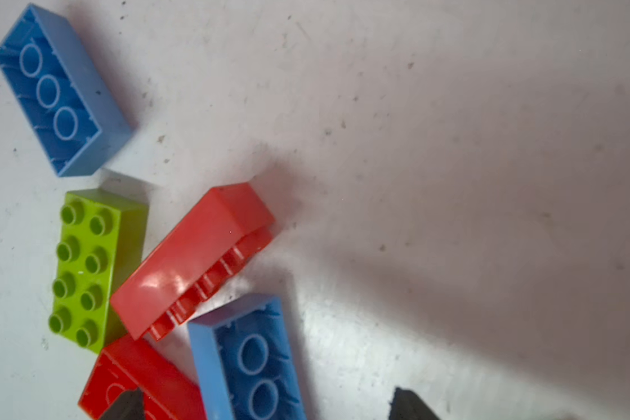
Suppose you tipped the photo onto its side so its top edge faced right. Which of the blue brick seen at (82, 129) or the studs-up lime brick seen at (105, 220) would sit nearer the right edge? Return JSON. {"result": "the blue brick"}
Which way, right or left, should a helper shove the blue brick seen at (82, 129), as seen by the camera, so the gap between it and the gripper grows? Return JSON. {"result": "left"}
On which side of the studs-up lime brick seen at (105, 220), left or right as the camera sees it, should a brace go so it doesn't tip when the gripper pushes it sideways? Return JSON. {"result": "left"}
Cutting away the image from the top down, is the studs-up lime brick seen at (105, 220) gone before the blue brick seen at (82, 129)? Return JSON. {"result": "no"}
